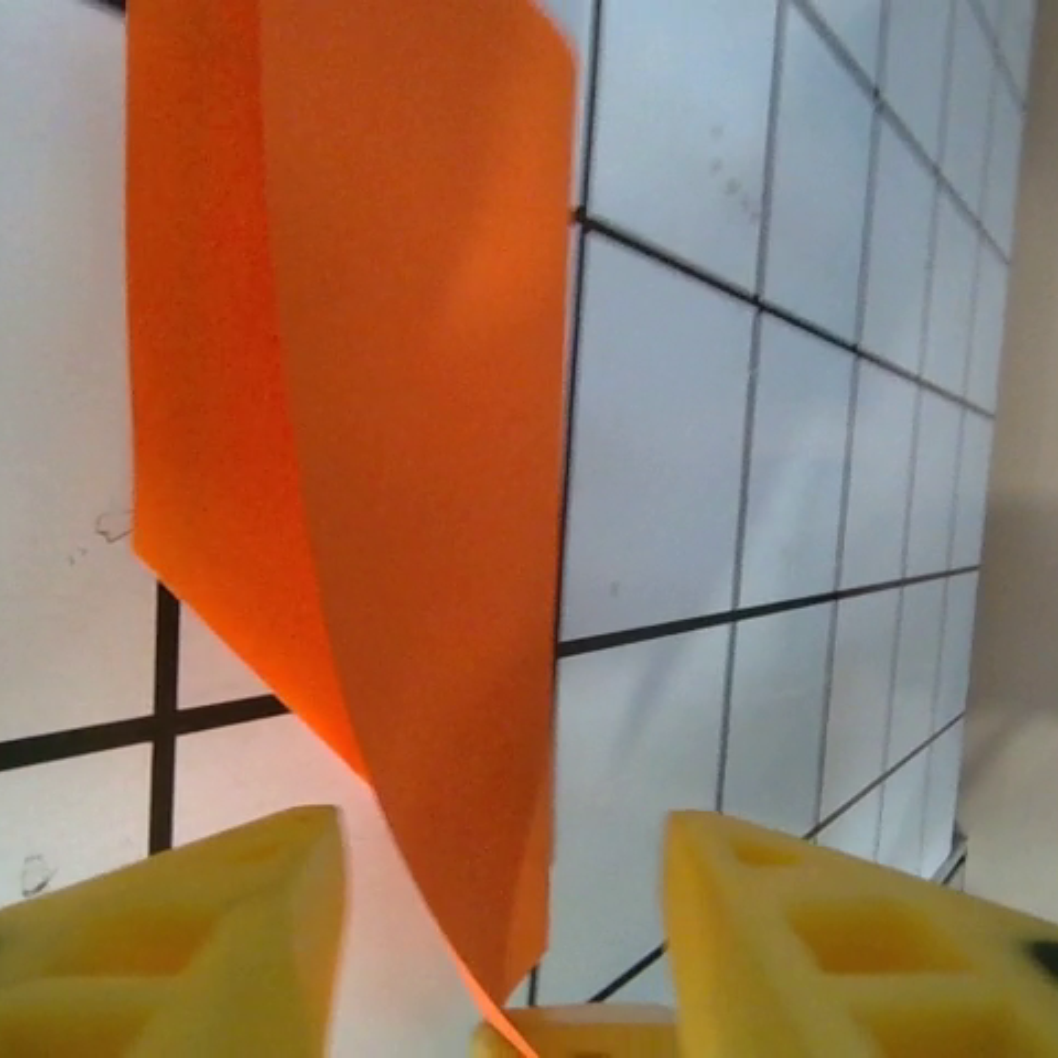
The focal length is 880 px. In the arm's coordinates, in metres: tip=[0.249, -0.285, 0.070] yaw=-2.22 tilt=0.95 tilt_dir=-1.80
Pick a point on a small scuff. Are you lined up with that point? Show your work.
Small scuff: pixel (38, 871)
Spot straight below the gripper: (178, 729)
Error right in the image ~ -0.021 m
Error up in the image ~ -0.014 m
Image right, in the arm's axes = (cos(yaw), sin(yaw)) = (cos(-2.22), sin(-2.22)) = (-0.605, -0.797)
Image up, in the arm's axes = (-sin(yaw), cos(yaw)) = (0.797, -0.605)
Move = error right * image right + error up * image up = -0.021 * (-0.605, -0.797) + (-0.014) * (0.797, -0.605) = (0.002, 0.025) m
New position = tip + move = (0.249, -0.285) + (0.002, 0.025) = (0.251, -0.260) m
Distance to move = sqrt(0.002**2 + 0.025**2) = 0.025 m
Lined up (within 0.02 m)? 0.025 >= 0.02, so no
